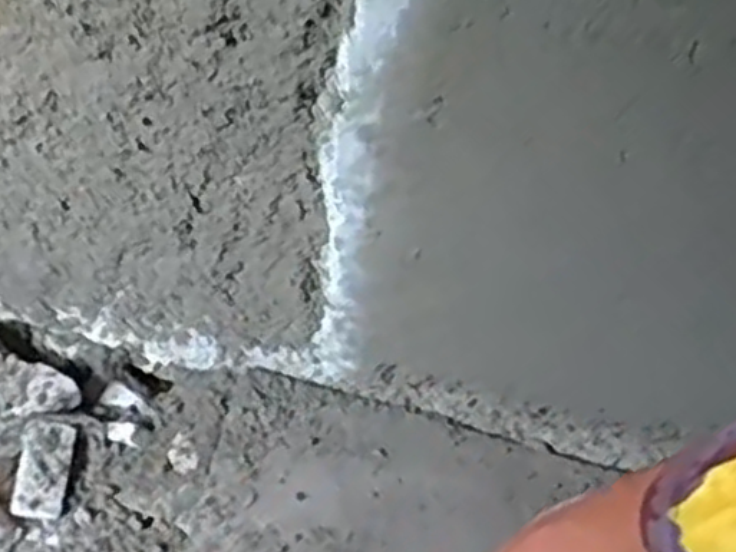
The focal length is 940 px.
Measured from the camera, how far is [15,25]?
0.95 metres

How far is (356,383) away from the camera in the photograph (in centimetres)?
147.1

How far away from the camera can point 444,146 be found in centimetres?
94.5

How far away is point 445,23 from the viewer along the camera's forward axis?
0.83m

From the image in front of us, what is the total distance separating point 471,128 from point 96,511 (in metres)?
0.91

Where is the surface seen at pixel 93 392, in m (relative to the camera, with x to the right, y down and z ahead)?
(-0.462, 0.192, 1.557)

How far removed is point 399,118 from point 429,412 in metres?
0.67

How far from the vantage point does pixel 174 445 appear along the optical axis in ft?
4.93

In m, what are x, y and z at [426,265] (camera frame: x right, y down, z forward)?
(0.066, -0.014, 1.129)

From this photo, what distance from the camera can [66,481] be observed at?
1.46 meters

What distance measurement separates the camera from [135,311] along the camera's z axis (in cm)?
144.6

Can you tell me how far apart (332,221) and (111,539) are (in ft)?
2.22

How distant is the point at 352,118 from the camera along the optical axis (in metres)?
0.94

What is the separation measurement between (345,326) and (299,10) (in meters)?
0.54

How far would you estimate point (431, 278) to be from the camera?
1.15m

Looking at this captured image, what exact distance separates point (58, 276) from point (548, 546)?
1.11 m

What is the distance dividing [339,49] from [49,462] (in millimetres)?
894

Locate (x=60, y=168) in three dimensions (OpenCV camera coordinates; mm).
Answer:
(-389, -136, 1154)
